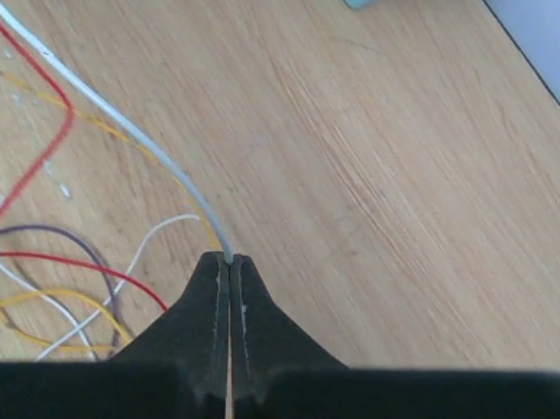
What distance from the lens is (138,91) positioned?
309 mm

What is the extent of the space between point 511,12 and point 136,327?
0.443 m

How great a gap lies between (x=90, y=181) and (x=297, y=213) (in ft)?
0.383

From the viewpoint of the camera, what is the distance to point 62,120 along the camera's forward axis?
0.283 meters

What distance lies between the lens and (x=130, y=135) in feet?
0.973

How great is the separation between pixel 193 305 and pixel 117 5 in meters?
0.270

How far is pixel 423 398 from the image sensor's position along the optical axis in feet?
0.111

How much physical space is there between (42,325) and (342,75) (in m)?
0.247

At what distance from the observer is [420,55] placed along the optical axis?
0.431 meters

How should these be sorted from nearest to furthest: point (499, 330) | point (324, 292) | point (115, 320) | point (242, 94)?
point (115, 320) < point (324, 292) < point (242, 94) < point (499, 330)

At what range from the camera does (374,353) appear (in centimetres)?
31.8

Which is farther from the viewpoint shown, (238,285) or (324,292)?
(324,292)

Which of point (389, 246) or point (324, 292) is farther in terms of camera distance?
point (389, 246)

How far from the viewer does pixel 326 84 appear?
376 millimetres

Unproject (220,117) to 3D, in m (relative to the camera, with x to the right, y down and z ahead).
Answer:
(-0.035, -0.053, 0.328)

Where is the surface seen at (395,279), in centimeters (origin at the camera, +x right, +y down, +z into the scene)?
(6.8, 4.2, 34.4)

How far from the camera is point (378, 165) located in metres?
0.371

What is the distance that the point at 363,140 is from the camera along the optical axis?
1.222ft

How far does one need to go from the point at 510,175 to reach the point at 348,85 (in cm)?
14.3

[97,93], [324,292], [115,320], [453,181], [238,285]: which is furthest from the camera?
[453,181]

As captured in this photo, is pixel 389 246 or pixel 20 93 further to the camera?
pixel 389 246

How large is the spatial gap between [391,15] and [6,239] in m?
0.320

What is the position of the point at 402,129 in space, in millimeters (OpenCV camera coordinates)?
(84, -55, 393)
